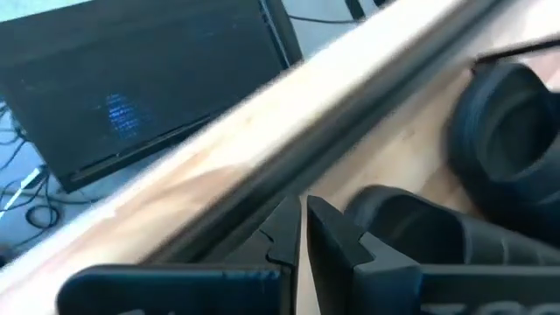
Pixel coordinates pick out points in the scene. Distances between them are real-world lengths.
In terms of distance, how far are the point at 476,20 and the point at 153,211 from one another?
9.59 inches

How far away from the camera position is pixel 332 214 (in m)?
0.086

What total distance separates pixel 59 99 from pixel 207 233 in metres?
0.416

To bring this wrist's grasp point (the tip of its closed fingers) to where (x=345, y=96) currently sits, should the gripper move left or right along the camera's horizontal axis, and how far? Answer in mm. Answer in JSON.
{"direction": "right", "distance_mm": 28}

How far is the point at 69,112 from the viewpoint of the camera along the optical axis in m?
0.408

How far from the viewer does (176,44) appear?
1.529ft

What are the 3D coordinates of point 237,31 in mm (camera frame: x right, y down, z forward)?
(-80, -231, 507)

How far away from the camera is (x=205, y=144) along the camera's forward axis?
140mm

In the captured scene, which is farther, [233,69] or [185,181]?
[233,69]

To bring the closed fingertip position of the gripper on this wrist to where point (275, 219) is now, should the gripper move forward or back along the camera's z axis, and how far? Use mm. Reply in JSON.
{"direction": "back", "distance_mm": 28}

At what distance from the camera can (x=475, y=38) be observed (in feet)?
0.698

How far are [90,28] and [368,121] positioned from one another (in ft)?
1.499

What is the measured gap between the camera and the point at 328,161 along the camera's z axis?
152 millimetres

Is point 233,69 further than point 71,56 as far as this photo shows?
Yes

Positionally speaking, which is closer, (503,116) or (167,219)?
(167,219)

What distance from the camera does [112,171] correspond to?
432 mm

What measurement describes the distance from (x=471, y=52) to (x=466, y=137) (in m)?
0.076

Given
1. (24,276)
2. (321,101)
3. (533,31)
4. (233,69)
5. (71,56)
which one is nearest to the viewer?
(24,276)

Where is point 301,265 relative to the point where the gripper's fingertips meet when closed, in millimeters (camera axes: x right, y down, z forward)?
(1, 42, 54)

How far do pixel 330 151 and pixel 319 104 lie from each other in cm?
3.0

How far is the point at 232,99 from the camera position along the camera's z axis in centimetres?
50.5

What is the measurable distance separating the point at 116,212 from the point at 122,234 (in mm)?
10

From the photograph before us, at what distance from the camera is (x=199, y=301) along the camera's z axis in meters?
0.036

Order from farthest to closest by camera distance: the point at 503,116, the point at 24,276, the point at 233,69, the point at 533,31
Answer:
the point at 233,69 > the point at 533,31 > the point at 503,116 > the point at 24,276

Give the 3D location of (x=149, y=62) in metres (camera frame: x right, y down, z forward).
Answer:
(-0.212, -0.155, 0.450)

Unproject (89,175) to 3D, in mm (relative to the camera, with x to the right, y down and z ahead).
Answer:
(-288, 23, 420)

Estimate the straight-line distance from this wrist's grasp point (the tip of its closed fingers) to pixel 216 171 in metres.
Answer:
0.055
